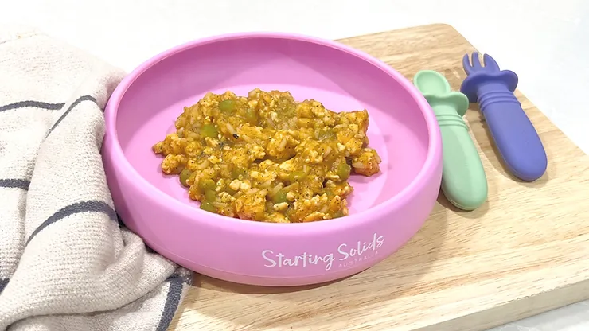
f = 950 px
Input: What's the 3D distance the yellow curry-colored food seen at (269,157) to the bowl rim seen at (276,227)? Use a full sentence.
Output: Measured in 3D, the distance from the yellow curry-colored food seen at (269,157) to the bowl rim seen at (276,227) is 2.8 in.
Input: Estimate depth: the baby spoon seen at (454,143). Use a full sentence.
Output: From the viewpoint of this photo, the baby spoon seen at (454,143) is 21.5 in away.
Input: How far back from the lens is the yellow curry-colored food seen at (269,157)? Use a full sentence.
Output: The camera is separated from the yellow curry-colored food seen at (269,157) by 20.4 in.
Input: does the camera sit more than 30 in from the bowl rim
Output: Nope
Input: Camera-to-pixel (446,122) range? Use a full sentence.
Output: The estimated depth of pixel (446,122) from the camera is 22.1 in.
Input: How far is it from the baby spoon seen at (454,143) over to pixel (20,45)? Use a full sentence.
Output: Measured in 3D, the distance from the baby spoon seen at (454,143) to pixel (20,45) is 10.3 in.
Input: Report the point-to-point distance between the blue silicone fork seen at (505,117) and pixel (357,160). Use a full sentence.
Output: The straight-line distance between the blue silicone fork seen at (505,117) and pixel (357,160) is 4.1 in.
